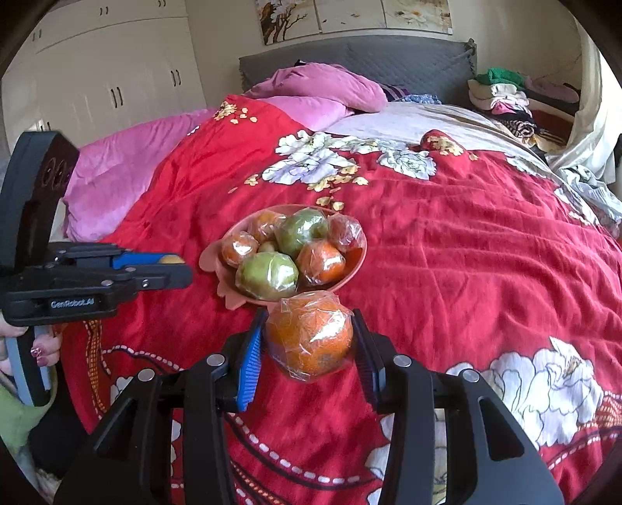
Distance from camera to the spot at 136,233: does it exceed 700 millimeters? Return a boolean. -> False
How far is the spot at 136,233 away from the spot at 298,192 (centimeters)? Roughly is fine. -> Around 30 centimeters
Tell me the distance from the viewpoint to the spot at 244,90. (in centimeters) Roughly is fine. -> Around 189 centimeters
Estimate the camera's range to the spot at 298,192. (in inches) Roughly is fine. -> Around 13 inches
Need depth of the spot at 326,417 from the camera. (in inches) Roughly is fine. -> Around 5 inches
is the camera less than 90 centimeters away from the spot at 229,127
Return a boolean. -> True
